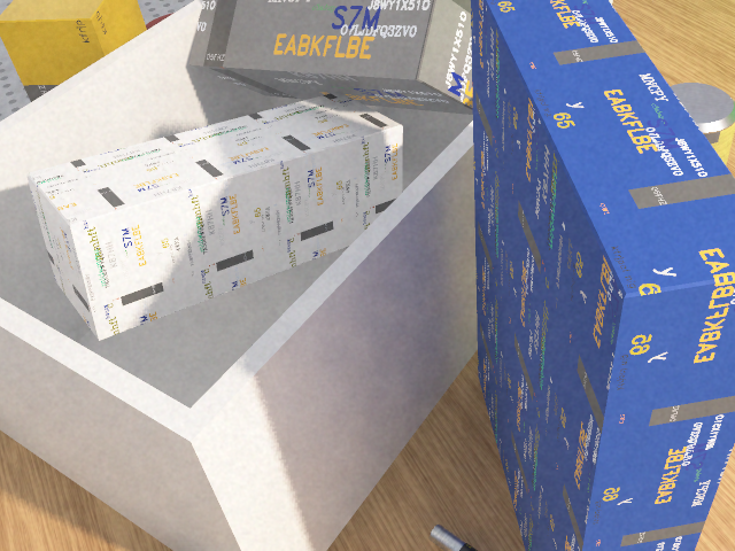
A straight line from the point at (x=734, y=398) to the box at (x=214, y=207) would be 0.291 m long.
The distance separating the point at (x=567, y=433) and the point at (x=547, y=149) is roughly 0.105 m.
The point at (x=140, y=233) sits 0.430 m from the camera.
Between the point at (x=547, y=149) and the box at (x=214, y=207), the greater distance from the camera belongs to the box at (x=214, y=207).
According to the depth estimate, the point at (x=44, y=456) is 0.519 m from the camera.
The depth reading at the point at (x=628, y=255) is 0.216 m.
